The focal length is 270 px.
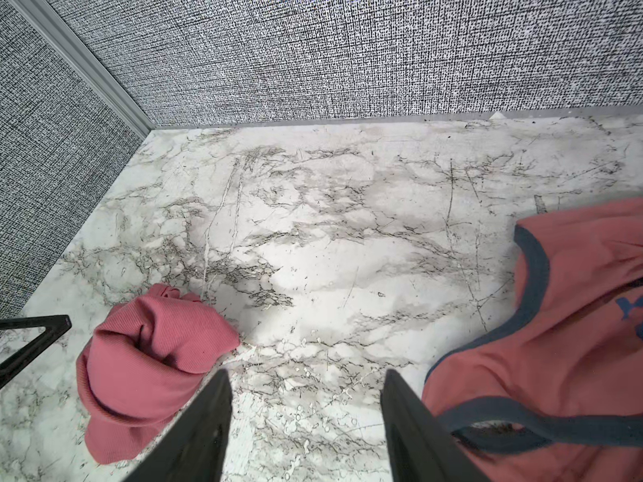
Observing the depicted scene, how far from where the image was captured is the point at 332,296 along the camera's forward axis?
345 mm

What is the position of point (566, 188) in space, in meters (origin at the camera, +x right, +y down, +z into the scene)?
(0.285, -0.058, 0.329)

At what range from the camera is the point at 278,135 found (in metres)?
0.522

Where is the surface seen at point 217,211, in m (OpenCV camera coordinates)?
(-0.188, -0.050, 0.472)

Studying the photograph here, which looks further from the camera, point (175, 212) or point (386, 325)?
point (175, 212)

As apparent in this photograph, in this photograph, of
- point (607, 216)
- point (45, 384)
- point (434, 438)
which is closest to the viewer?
point (434, 438)

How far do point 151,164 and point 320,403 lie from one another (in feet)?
1.961

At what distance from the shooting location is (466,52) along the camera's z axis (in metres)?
0.382

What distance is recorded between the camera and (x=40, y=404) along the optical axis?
1.268ft

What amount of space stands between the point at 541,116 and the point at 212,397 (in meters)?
0.499

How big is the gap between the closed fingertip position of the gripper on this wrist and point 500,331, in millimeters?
227

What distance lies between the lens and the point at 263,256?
1.316 ft

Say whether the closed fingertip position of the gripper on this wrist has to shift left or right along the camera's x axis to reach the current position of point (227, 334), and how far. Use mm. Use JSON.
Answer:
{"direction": "left", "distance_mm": 103}

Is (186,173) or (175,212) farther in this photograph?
(186,173)

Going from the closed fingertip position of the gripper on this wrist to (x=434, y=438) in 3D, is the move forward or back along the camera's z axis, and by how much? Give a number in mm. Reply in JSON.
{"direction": "back", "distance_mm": 30}

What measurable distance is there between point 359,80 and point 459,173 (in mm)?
227

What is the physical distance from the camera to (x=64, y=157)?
1.892 feet

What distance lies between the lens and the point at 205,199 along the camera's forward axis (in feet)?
1.619

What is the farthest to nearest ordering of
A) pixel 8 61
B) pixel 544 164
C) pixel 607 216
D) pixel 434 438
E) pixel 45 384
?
pixel 8 61
pixel 45 384
pixel 544 164
pixel 607 216
pixel 434 438

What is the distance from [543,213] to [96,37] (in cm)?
84.7

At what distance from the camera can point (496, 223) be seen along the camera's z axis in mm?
332

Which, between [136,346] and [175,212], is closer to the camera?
[136,346]

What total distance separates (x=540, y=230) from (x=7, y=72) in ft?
2.938

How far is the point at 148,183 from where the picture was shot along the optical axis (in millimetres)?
571

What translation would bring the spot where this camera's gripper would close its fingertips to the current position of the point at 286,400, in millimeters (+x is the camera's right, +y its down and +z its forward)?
(-34, 118, 208)

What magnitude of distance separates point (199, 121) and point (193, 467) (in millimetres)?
719

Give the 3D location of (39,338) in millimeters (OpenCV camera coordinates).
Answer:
(-295, 95, 270)
